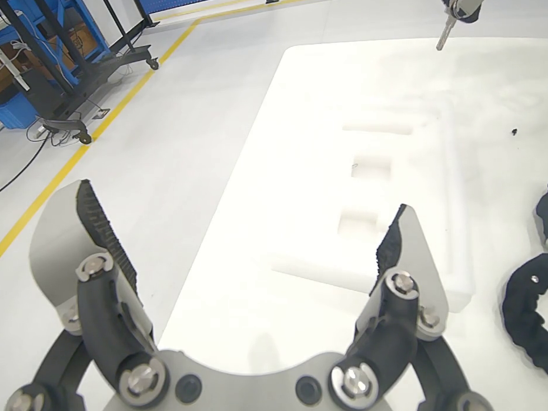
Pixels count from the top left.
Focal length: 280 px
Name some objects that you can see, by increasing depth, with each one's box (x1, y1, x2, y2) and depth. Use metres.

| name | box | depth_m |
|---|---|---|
| white foam tray | [198, 49, 474, 311] | 0.389 |
| cardboard box | [48, 24, 98, 69] | 2.685 |

